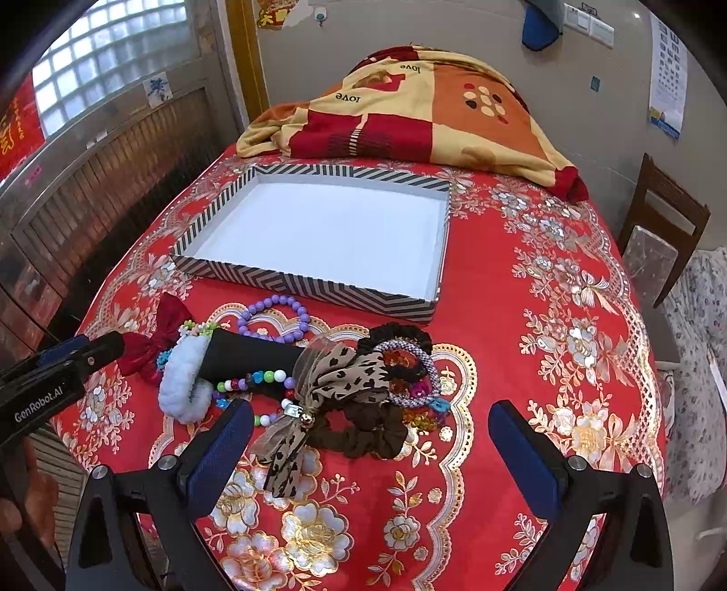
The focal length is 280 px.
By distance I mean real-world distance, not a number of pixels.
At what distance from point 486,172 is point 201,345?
0.53 m

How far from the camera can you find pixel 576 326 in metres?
0.26

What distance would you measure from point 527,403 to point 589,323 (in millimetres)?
149

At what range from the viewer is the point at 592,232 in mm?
354

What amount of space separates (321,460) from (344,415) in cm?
4.4

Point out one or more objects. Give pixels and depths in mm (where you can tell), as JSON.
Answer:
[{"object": "silver-lilac bangle", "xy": [426, 364]}, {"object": "shallow tray", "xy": [313, 291], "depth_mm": 267}, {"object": "crumpled blanket", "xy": [421, 113], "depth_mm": 432}, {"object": "red cloth", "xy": [514, 291], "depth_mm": 286}, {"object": "leopard-print bow", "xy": [346, 377], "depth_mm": 186}, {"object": "black scrunchie", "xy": [400, 334], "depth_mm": 250}]

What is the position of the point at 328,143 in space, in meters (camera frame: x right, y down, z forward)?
(-0.069, -0.331, 0.440)

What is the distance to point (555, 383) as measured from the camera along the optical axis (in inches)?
8.83

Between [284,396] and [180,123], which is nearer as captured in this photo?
[284,396]

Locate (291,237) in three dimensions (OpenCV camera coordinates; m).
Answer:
(-0.095, -0.108, 0.337)

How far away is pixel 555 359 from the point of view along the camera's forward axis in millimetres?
238

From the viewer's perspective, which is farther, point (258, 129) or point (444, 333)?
point (258, 129)

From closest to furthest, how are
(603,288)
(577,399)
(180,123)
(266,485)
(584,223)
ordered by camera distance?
(266,485)
(577,399)
(603,288)
(584,223)
(180,123)

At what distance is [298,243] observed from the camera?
33.0 centimetres

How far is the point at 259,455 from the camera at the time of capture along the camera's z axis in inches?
7.53

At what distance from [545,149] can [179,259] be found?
2.281ft

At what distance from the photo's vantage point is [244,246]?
13.19 inches

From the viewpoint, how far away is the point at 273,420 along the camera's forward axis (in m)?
0.20
